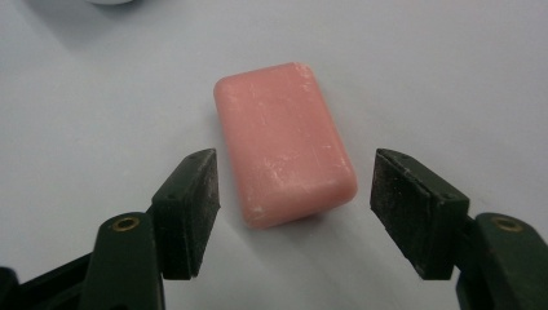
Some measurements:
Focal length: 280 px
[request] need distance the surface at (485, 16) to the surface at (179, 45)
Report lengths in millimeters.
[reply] roughly 212 mm
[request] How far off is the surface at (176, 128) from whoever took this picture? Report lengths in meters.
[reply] Somewhere near 0.160 m.
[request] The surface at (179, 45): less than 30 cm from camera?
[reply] yes
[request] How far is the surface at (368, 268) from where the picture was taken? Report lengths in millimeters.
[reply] Close to 130 mm.
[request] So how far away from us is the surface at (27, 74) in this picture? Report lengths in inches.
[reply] Somewhere near 7.0 in.
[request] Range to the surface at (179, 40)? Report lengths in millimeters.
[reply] The surface at (179, 40) sits about 188 mm away.
